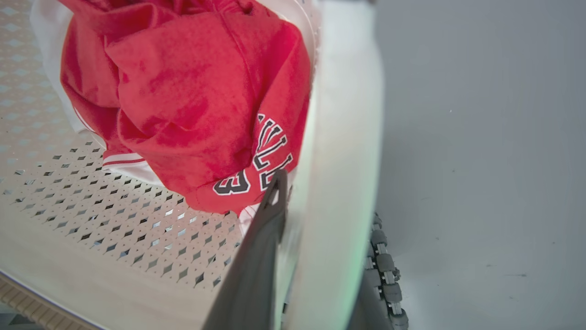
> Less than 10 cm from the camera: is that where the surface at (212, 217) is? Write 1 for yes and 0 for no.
0
